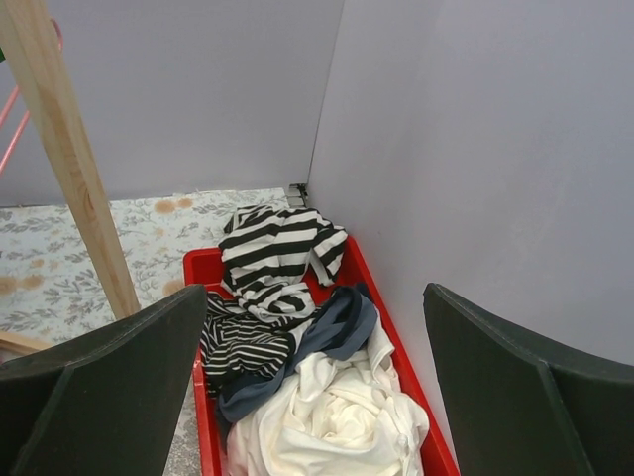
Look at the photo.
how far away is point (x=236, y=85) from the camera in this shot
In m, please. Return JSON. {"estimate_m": 0.688}
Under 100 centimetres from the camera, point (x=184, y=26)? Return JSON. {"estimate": true}
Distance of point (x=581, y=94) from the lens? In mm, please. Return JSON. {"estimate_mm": 302}
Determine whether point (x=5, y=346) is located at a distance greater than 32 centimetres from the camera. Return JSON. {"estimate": true}
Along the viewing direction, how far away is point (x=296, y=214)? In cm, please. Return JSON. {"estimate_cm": 67.9}
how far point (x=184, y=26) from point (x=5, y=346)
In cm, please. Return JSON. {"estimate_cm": 52.9}
